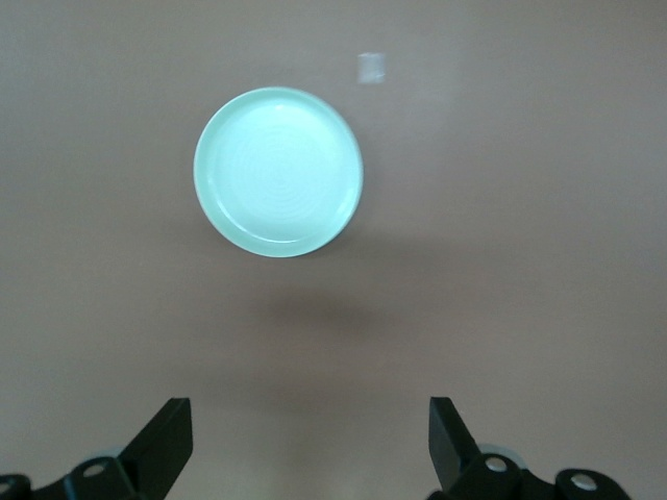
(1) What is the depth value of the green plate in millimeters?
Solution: 456
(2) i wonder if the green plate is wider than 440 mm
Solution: Nope
